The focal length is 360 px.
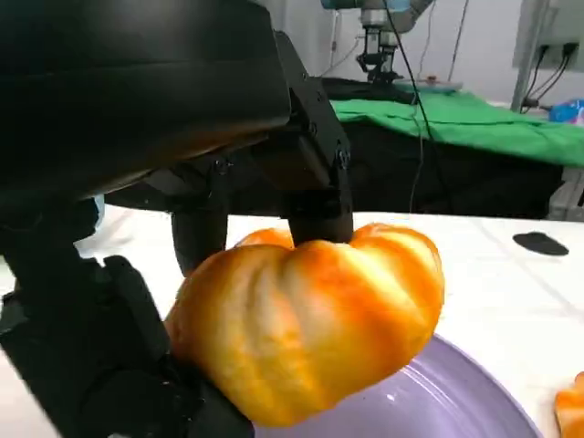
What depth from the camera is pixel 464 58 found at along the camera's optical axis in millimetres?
1696

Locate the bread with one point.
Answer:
[310, 319]

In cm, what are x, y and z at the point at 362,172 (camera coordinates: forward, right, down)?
(71.0, 13.0, -9.6)

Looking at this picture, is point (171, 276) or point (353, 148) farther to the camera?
point (353, 148)

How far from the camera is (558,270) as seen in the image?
401 millimetres

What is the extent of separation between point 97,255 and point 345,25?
1647 millimetres

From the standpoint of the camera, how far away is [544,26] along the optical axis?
1061 mm

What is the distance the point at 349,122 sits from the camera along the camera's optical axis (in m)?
0.691

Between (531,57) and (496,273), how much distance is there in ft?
3.418

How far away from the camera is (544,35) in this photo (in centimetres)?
106.9

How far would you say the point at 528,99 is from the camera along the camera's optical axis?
114.6 cm

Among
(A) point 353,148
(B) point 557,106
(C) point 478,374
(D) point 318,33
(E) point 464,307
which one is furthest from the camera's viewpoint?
(D) point 318,33

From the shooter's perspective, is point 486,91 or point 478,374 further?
point 486,91

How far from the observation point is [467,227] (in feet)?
1.631

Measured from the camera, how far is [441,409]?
20.7 cm

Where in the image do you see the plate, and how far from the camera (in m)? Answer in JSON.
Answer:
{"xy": [456, 401], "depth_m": 0.207}

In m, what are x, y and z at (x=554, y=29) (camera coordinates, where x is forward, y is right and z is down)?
(1.034, 0.749, -0.558)

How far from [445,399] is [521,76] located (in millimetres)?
1254

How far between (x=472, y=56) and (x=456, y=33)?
13.2 cm
